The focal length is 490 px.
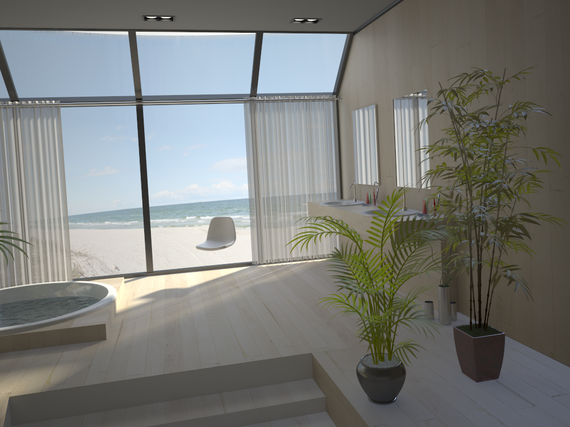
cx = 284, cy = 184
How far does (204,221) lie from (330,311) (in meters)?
12.4

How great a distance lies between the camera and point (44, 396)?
9.53ft

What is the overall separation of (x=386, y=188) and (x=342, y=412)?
282cm

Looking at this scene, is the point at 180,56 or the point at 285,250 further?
the point at 180,56

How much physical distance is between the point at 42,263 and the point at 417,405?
15.0 ft

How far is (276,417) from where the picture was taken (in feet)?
9.71

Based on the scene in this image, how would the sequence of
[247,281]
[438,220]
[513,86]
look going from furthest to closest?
[247,281] → [513,86] → [438,220]

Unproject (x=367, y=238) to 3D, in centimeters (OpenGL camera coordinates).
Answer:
(90, -60, -540)

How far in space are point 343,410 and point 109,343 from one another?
188 cm

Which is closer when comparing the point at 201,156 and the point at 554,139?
the point at 554,139

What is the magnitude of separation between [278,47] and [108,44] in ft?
17.5

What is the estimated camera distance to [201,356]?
333 centimetres

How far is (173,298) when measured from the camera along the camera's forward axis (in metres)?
4.85

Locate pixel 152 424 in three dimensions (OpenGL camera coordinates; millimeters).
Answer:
(-752, -1370, -2803)

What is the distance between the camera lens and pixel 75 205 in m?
14.9

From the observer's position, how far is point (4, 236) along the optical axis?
7.54ft

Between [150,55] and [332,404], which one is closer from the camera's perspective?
[332,404]

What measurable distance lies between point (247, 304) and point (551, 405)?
2.64m

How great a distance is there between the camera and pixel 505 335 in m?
3.42

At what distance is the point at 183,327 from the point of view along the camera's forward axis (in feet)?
12.9

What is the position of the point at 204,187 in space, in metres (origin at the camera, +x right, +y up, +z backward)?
(-2.66, -0.12, -16.19)

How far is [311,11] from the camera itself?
16.0 feet

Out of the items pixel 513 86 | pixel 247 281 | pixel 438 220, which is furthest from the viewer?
pixel 247 281
